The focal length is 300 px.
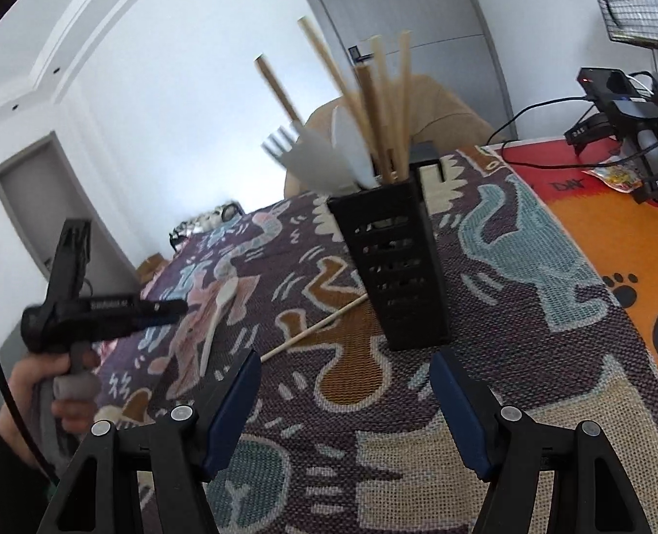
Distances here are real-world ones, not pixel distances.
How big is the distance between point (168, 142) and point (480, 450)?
92.92 inches

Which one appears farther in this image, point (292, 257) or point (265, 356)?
point (292, 257)

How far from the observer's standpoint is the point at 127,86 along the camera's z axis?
5.140 feet

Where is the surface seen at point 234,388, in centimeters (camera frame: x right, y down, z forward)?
(-3.1, 3.9, 8.8)

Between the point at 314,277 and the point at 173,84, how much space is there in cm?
204.5

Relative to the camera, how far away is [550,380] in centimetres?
13.3

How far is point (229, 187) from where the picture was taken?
200.8 centimetres

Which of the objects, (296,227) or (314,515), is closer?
(314,515)

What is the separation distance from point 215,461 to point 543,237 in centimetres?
28.8

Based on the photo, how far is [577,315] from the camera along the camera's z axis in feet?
0.499

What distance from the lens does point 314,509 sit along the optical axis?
13.3cm

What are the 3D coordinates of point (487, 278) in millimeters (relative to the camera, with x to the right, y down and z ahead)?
(131, 9, 224)

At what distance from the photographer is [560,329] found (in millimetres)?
154

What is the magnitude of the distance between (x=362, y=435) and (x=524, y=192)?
0.302 m

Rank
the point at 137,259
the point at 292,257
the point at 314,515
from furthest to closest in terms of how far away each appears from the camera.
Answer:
1. the point at 137,259
2. the point at 292,257
3. the point at 314,515

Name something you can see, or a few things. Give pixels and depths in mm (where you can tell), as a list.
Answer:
- orange mat (656, 292)
- black slotted utensil holder (395, 258): 162 mm

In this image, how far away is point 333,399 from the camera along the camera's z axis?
7.74 inches

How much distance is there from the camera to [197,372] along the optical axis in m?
0.280
